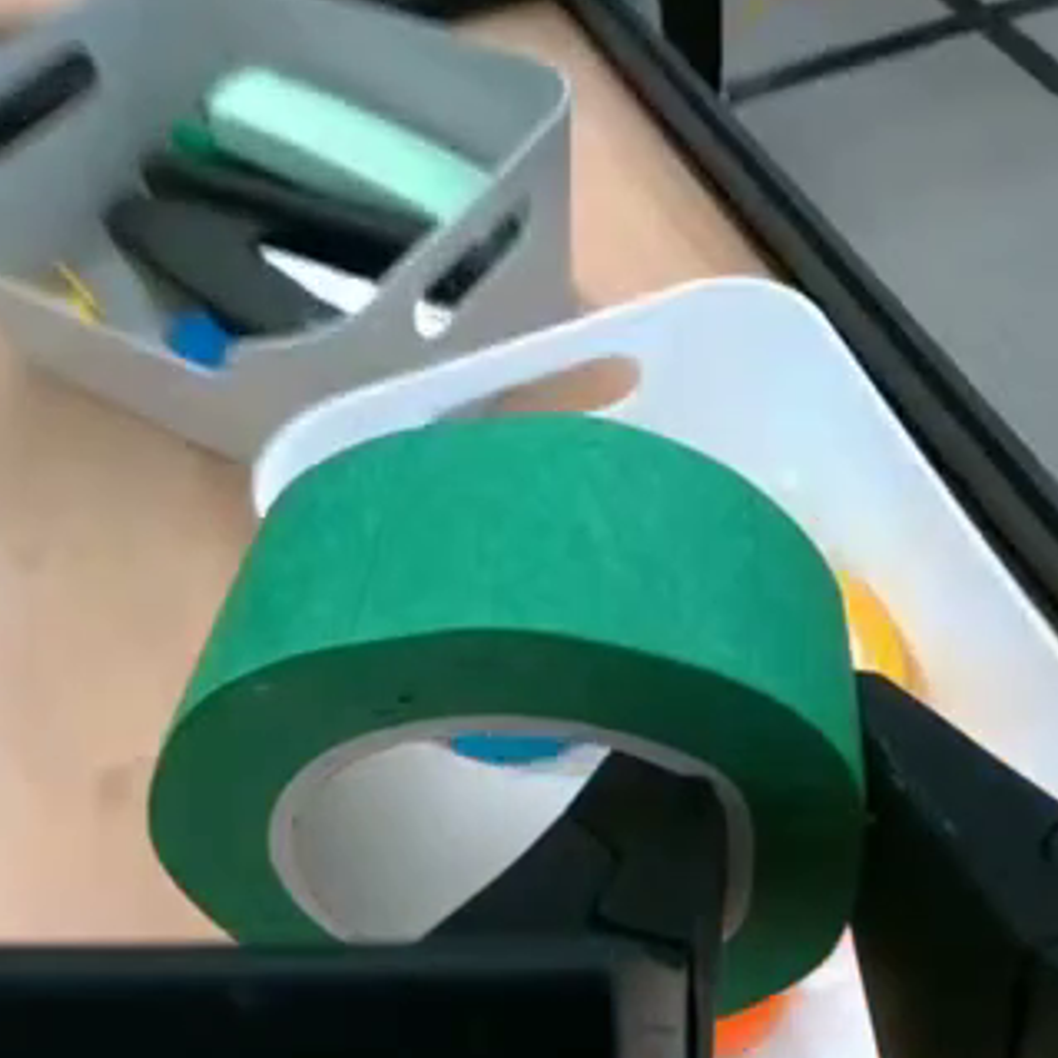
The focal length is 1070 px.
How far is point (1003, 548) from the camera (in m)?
0.316
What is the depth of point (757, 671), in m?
0.079
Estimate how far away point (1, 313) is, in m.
0.344
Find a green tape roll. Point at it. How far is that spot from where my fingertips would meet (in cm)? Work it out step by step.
Where the fingertips would meet: pixel (768, 717), depth ≈ 10.9 cm
Green tape roll: pixel (519, 575), depth ≈ 7.8 cm
Forward = object depth − fingertip depth = 7.8 − 10.9 = -3.1 cm
Right of the fingertips ≈ -2.1 cm
Down from the fingertips ≈ -1.6 cm
Total distance = √(forward² + right² + down²) = √((-3.1)² + (-2.1)² + (-1.6)²) = 4.1 cm
